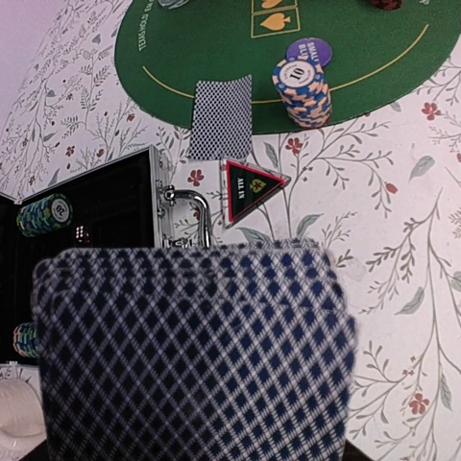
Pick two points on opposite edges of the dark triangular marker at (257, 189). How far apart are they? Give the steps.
Actual size ≈ 4.9 cm
Edges: (227, 193), (283, 186)
Apparent size = √((283 - 227)² + (193 - 186)²) = 56 px
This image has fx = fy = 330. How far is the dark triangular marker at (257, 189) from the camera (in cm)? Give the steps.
Distance = focal length · actual size / apparent size = 330 · 4.9 / 56 = 28.9 cm
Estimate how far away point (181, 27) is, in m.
0.376
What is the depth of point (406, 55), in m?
0.239
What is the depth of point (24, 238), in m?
0.353
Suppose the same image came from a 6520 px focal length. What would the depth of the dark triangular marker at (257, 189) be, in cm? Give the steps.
Distance = focal length · actual size / apparent size = 6520 · 4.9 / 56 = 570.5 cm
